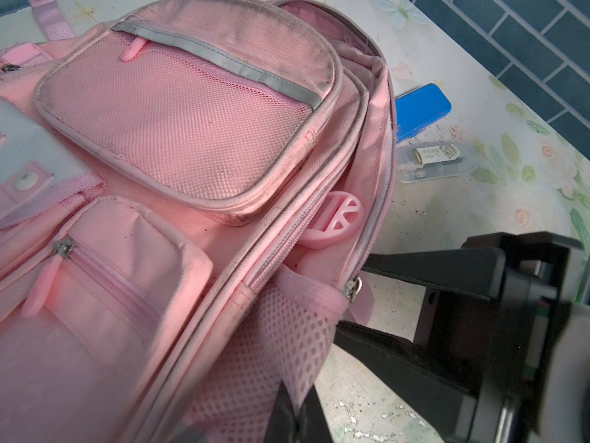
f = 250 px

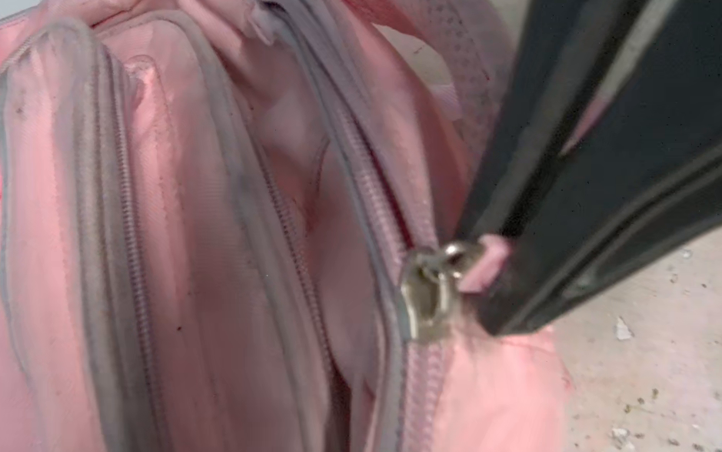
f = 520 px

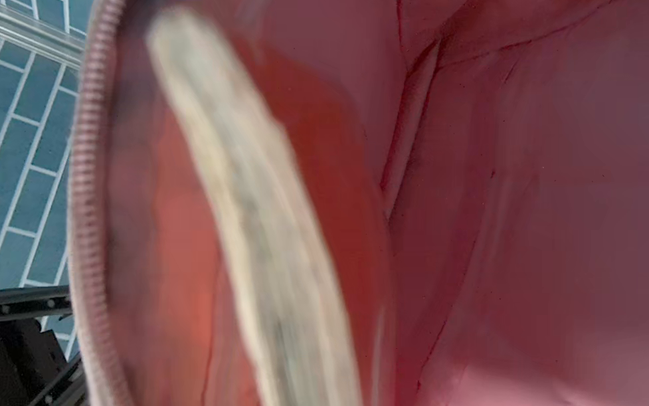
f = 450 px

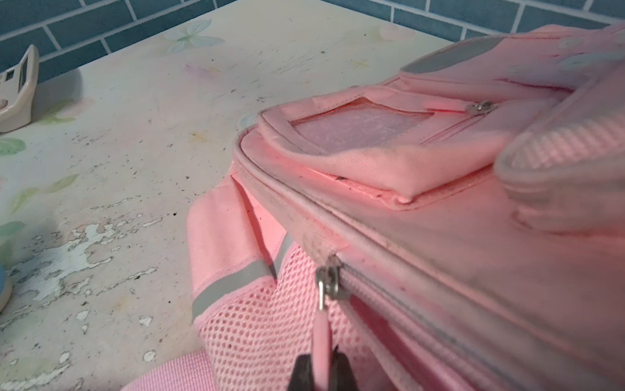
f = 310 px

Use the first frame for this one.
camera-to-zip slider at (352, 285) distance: 10.9 cm.
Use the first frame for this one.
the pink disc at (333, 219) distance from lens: 12.7 cm.
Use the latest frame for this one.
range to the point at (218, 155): 32.0 cm.
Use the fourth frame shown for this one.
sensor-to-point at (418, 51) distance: 41.2 cm.
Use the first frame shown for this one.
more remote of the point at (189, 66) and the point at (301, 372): The point at (189, 66).
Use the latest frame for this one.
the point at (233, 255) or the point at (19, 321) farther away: The point at (19, 321).
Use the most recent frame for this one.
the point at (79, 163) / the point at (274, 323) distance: 31.9 cm.
